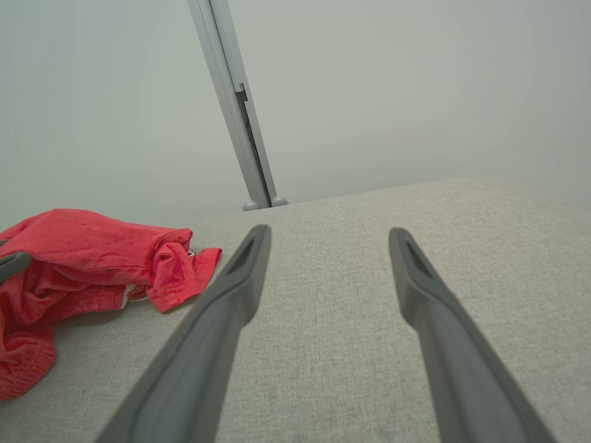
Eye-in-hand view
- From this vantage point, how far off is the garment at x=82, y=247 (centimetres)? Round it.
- About 25 centimetres.
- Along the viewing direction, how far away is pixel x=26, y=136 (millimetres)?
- Roughly 682 millimetres.
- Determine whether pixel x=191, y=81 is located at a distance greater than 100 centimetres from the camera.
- no
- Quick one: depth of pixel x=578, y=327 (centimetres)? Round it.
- Depth: 18 centimetres.
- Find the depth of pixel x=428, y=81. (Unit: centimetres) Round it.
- Looks like 56 centimetres.
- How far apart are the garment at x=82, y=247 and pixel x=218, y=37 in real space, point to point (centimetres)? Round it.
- Around 48 centimetres, point to point.
